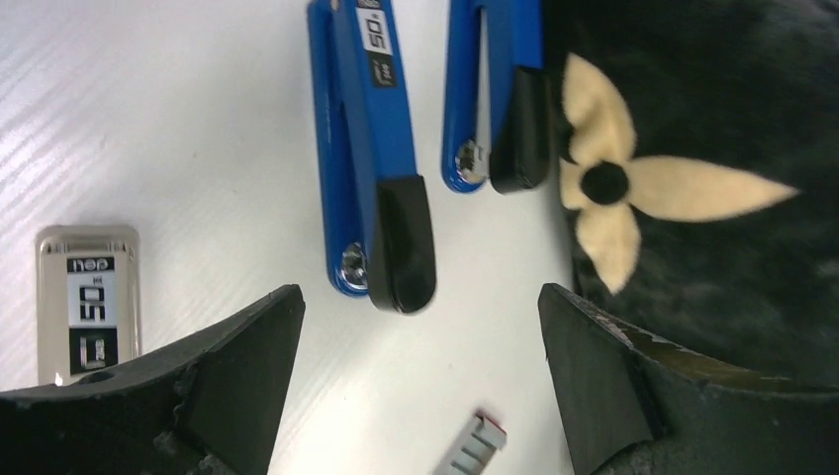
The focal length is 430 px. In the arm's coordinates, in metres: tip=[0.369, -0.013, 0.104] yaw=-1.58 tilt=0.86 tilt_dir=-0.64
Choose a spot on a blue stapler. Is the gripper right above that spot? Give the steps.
Blue stapler: pixel (374, 198)
Going straight down, the gripper lands at: (318, 241)
Error right in the picture ≈ 0.009 m
Error up in the picture ≈ 0.027 m
Picture right, in the arm's axes = (cos(yaw), sin(yaw)) = (cos(-1.58), sin(-1.58)) = (-0.009, -1.000)
Picture up, in the arm's axes = (-sin(yaw), cos(yaw)) = (1.000, -0.009)
Move = error right × picture right + error up × picture up = 0.009 × (-0.009, -1.000) + 0.027 × (1.000, -0.009) = (0.027, -0.009) m
New position = tip + move = (0.369, -0.013) + (0.027, -0.009) = (0.396, -0.022) m
Distance to move = √(0.027² + (-0.009)²) = 0.028 m
Lined up (within 0.02 m)? 0.028 ≥ 0.02, so no
